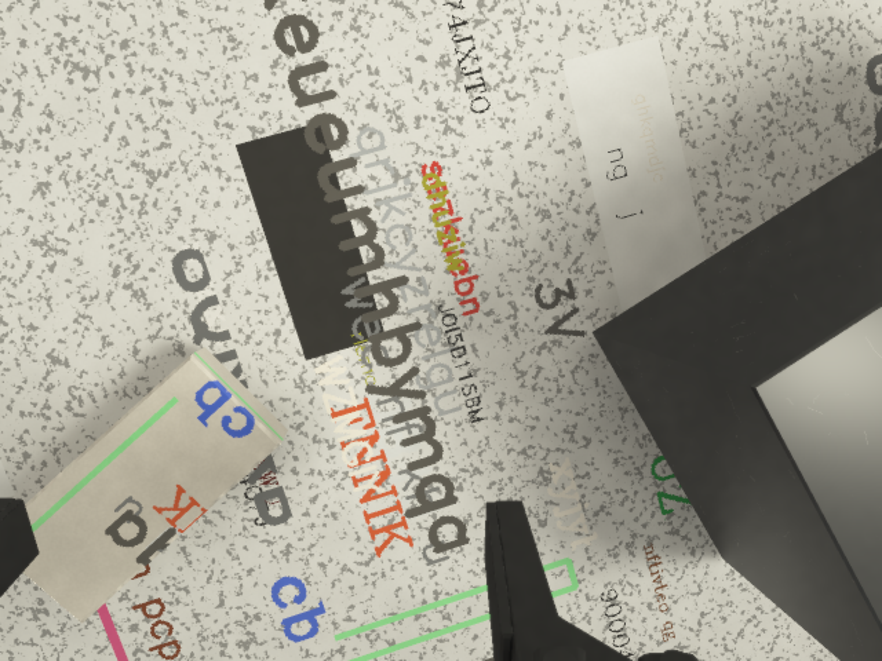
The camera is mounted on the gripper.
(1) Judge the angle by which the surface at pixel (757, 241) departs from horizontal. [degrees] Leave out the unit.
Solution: 90
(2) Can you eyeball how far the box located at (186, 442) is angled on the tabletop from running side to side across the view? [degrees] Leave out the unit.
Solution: 42
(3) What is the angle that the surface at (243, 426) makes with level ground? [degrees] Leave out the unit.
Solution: 0
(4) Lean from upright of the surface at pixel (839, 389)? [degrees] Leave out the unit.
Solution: 90
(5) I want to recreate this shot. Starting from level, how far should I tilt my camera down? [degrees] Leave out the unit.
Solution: 81
